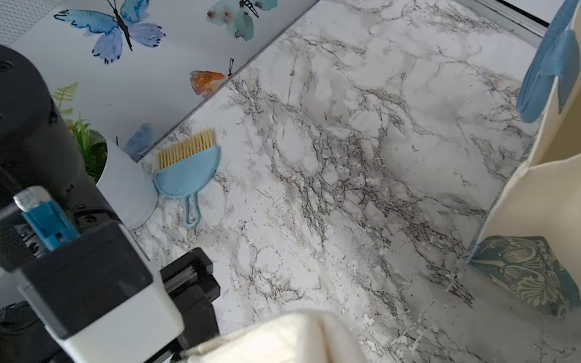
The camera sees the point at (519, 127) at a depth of 437mm.
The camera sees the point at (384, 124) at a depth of 522mm.
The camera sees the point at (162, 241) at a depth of 596mm.
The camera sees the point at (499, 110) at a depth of 457mm.
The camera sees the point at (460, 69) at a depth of 510mm.
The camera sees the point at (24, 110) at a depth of 162mm.
